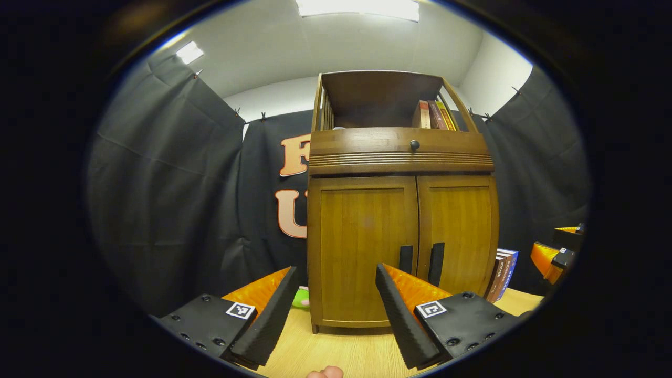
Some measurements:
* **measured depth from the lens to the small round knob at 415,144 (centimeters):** 39.2
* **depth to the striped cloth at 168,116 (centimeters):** Not in view
